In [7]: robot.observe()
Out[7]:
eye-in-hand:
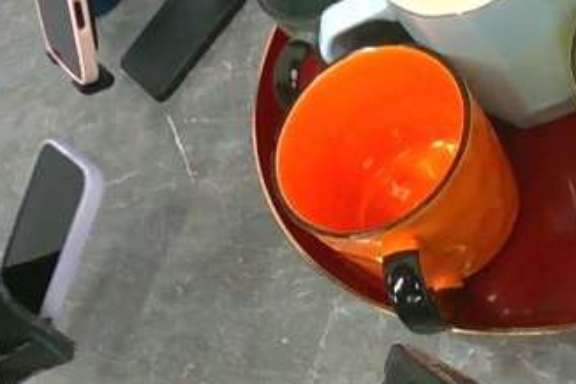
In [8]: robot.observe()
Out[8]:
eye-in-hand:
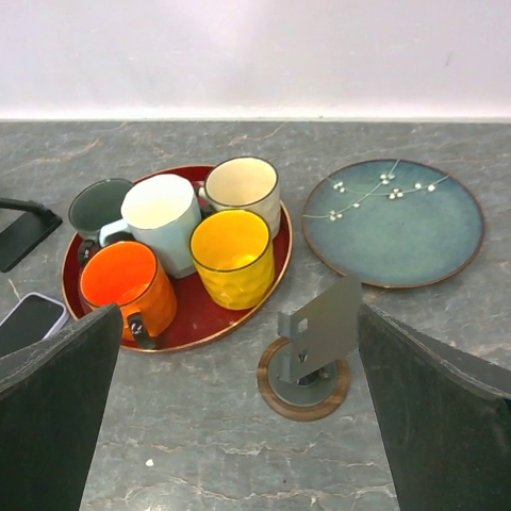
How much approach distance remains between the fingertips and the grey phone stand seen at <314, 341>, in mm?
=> 92
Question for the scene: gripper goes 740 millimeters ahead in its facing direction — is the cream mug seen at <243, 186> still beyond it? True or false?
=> false
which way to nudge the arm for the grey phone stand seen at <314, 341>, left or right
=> right
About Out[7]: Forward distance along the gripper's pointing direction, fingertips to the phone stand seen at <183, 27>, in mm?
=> 389
